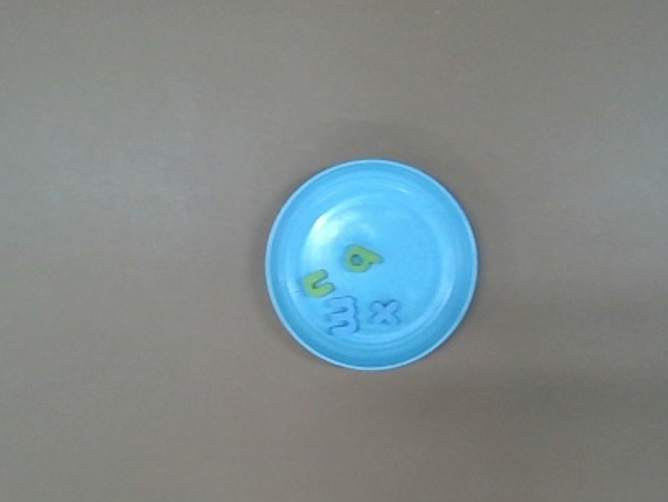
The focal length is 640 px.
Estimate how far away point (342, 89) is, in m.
0.611
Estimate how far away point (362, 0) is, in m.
0.602
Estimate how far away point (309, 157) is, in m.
0.618
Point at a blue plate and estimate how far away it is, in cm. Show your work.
Location: (423, 233)
Opposite edges: (266, 265), (477, 265)
Size in the image = 477 - 266 = 211 px
Real size ≈ 20.0 cm
Depth = focal length * real size / size in the image = 640 * 20.0 / 211 = 60.7 cm
